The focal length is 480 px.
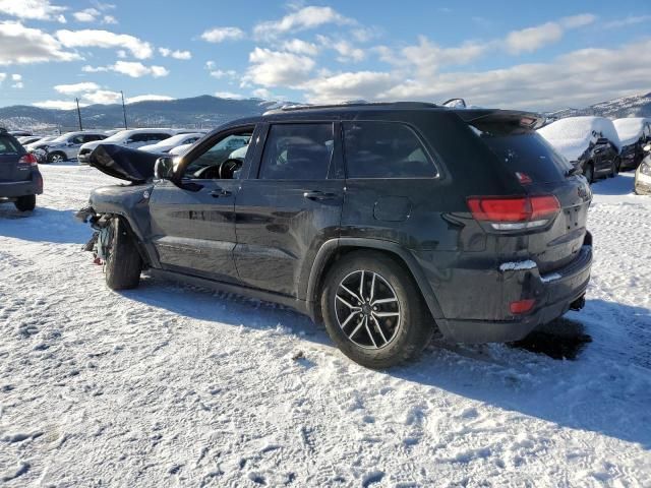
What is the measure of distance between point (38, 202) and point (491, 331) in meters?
10.9

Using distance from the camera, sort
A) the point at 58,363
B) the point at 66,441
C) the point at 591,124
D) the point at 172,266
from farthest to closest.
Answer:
1. the point at 591,124
2. the point at 172,266
3. the point at 58,363
4. the point at 66,441

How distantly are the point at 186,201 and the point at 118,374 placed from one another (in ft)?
5.25

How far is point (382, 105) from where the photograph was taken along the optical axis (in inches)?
133

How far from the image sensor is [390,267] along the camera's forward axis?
10.0 feet

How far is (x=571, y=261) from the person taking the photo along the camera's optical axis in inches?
126

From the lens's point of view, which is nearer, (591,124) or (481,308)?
(481,308)

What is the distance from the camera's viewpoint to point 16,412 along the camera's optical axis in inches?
108

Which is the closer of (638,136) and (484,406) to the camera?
(484,406)

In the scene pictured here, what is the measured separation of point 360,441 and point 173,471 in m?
0.94

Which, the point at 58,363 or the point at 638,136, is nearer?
the point at 58,363

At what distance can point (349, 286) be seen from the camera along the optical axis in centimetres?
326

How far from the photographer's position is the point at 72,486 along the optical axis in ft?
7.15

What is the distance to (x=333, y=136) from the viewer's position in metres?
3.41

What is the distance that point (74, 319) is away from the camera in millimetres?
4094

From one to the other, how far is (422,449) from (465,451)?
0.21 metres

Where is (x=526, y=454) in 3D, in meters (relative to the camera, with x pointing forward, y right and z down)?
(2.41, 1.01, 1.06)

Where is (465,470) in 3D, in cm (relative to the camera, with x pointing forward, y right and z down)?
(231, 67, 109)

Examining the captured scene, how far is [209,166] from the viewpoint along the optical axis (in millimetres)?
4395

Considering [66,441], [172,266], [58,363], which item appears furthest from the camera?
[172,266]

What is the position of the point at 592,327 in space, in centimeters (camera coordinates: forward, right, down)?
(394, 219, 69)

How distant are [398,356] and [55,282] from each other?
12.8 ft

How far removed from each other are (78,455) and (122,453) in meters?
0.21
